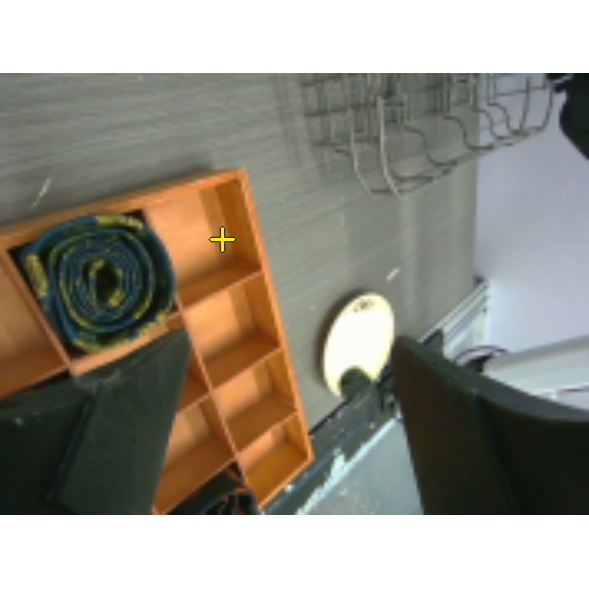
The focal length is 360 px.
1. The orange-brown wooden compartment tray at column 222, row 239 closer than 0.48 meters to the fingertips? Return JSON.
{"result": true}
